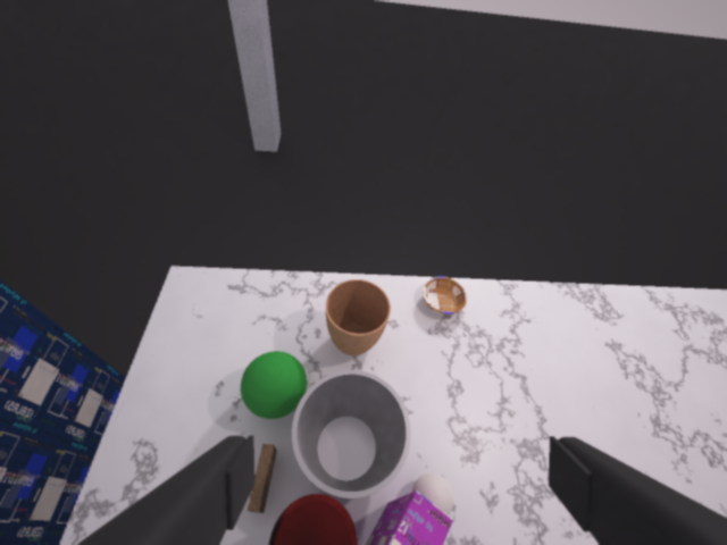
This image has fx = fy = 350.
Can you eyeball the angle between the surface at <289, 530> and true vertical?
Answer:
90 deg
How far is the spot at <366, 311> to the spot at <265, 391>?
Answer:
6.0 inches
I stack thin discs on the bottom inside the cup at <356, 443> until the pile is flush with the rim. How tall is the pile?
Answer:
3.3 inches
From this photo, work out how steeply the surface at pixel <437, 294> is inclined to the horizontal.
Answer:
1 deg
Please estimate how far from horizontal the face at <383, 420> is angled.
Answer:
76 deg
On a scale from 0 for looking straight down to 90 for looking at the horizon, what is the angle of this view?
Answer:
37 deg
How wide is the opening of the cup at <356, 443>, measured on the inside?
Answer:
3.6 inches
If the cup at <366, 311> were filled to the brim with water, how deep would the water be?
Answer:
3.1 inches
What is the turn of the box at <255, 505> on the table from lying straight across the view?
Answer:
85 deg
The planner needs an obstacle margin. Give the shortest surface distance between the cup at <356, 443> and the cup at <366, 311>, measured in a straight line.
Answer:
1.5 inches
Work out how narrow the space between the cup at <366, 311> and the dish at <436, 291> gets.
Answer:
3.0 inches
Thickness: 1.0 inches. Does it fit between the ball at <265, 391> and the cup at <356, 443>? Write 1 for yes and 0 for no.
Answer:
0
